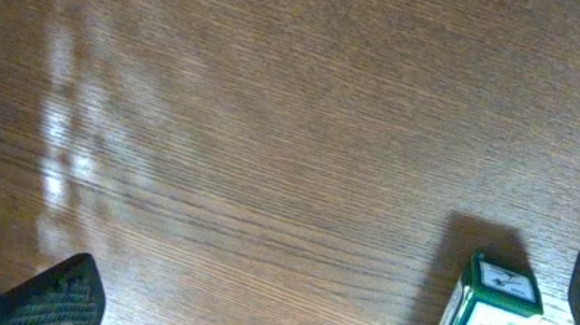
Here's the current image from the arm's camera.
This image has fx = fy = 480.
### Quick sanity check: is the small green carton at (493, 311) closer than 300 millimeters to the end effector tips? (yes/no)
Yes.

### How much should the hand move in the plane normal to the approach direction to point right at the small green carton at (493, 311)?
Right by 65 millimeters and down by 93 millimeters.

